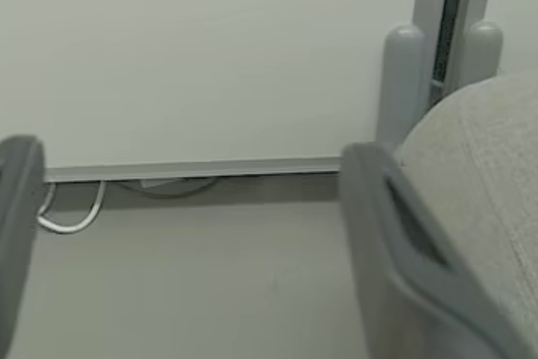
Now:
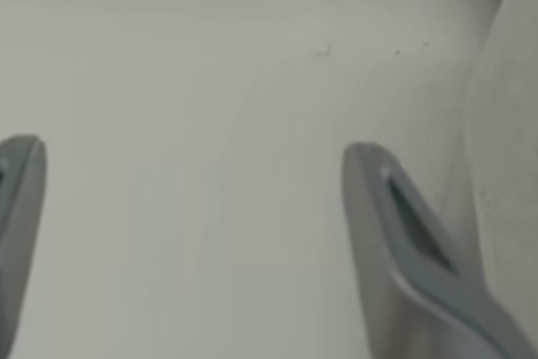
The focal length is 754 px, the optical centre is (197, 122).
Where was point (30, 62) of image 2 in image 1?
[61, 312]
